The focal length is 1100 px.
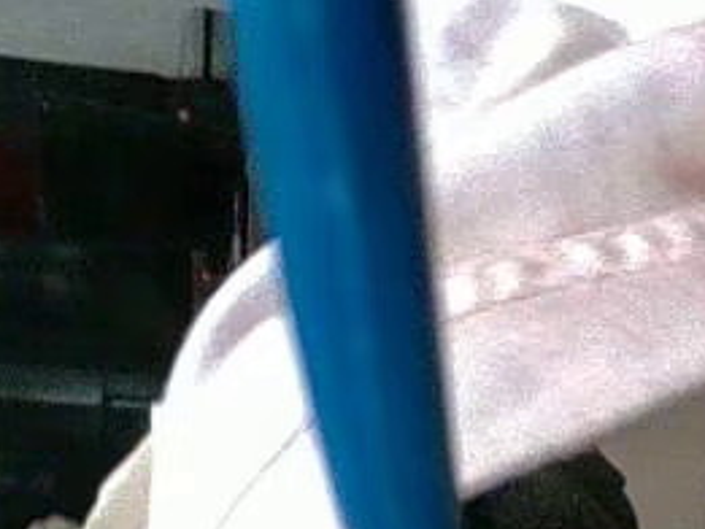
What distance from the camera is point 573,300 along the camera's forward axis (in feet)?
0.261

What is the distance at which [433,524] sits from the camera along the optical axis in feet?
0.179

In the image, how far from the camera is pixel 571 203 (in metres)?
0.098

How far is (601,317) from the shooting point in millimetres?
78

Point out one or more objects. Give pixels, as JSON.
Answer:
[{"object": "blue hanger", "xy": [311, 219]}]

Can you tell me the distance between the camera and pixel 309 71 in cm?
5.1

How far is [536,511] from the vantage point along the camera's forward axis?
7.1 centimetres

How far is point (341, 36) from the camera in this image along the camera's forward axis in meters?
0.051
